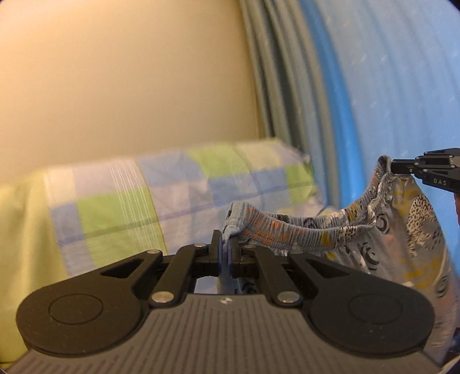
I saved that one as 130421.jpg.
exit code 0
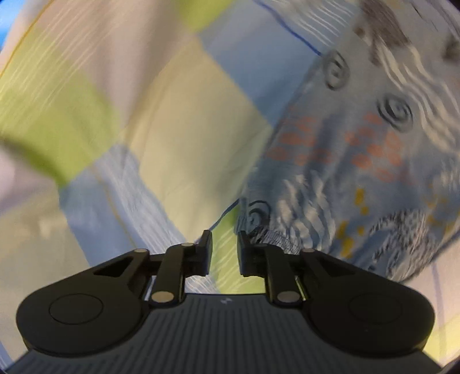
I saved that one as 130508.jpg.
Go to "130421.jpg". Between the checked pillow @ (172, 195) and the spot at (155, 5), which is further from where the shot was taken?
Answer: spot at (155, 5)
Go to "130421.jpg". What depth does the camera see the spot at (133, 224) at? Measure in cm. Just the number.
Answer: 41.3
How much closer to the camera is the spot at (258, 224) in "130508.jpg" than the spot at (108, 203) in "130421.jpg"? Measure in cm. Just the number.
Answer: 20.3
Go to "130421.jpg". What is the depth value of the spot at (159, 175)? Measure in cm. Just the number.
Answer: 49.1
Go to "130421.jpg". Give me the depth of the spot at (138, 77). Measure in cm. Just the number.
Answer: 75.6
